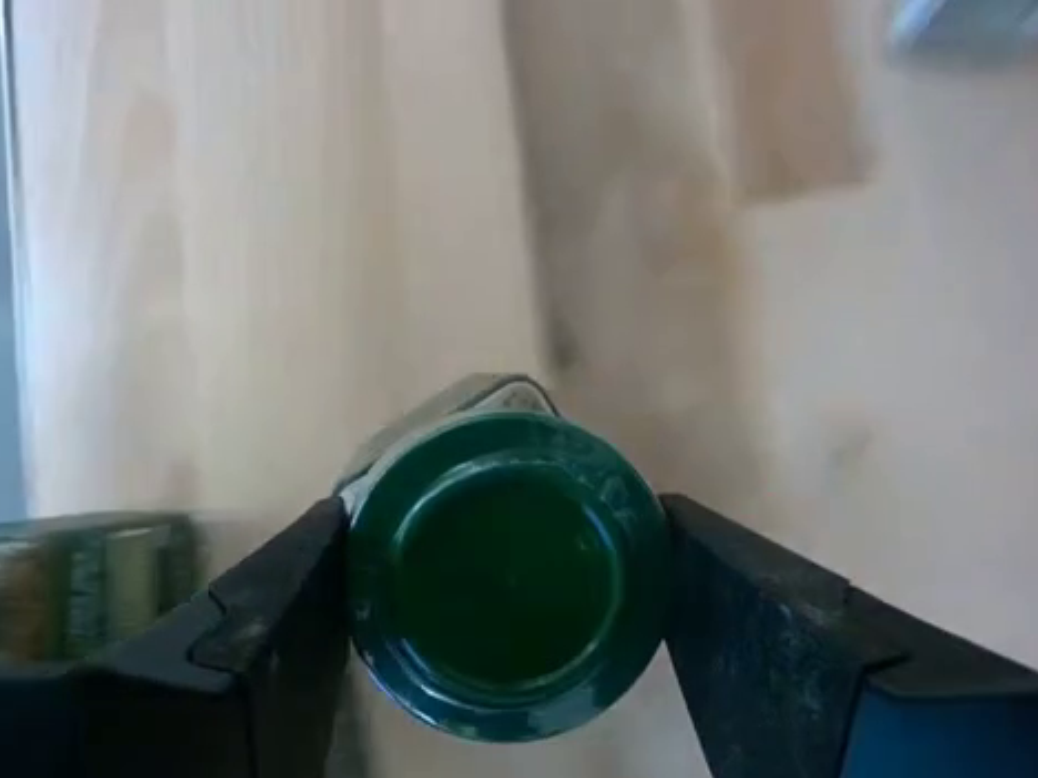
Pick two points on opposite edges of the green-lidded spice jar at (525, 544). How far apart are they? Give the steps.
Real size ≈ 4.2 cm
Edges: (382, 688), (617, 453)
Apparent size = √((617 − 382)² + (688 − 453)²) = 332 px
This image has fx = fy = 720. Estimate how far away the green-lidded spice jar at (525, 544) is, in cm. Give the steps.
Distance = focal length × real size ÷ apparent size = 720 × 4.2 ÷ 332 = 9.1 cm
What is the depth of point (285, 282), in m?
0.251
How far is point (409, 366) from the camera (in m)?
0.238
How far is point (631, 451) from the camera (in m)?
0.262
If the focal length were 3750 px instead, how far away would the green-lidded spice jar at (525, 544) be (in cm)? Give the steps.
Distance = focal length × real size ÷ apparent size = 3750 × 4.2 ÷ 332 = 47.4 cm
